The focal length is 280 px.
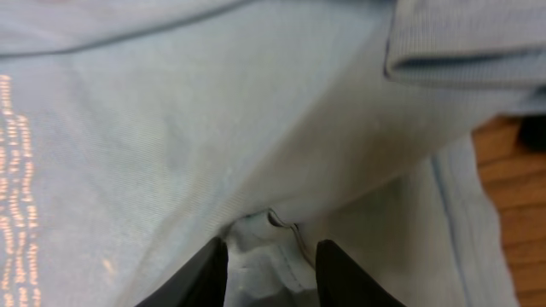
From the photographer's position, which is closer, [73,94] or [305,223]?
[305,223]

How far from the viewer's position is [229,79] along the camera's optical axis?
12.0 centimetres

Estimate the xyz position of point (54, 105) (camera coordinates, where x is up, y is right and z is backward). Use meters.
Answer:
(0.024, -0.110, -0.139)

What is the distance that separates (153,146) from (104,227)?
0.159 ft

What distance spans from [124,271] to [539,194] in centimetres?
17.5

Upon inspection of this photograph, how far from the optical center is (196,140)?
123 millimetres

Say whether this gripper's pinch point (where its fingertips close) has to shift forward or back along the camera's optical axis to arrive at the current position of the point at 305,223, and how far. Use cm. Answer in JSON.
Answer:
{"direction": "forward", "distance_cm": 1.8}

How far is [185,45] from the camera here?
124 millimetres

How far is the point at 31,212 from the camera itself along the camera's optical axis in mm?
144

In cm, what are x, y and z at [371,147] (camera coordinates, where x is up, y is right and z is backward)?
(0.2, 3.9, -10.7)

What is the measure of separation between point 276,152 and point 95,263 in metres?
0.108

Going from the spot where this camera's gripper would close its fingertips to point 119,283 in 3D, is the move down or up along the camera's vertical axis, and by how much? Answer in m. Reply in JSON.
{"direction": "down", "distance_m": 0.029}

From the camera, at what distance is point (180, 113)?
0.125 meters

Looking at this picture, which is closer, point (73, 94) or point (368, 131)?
point (368, 131)

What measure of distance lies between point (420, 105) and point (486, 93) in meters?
0.022

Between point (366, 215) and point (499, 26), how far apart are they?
0.081 metres

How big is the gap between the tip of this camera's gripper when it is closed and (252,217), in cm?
2.5

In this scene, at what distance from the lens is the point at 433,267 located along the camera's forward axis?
4.09 inches

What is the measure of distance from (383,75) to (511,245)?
7.7cm

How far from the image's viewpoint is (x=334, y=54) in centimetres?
10.9

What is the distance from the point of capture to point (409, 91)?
104 millimetres

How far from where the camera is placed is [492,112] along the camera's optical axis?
9.7cm

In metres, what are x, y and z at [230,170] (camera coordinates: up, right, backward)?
(-0.008, -0.017, -0.118)

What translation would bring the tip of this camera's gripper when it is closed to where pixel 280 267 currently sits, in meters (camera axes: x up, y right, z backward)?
(-0.013, 0.004, -0.020)
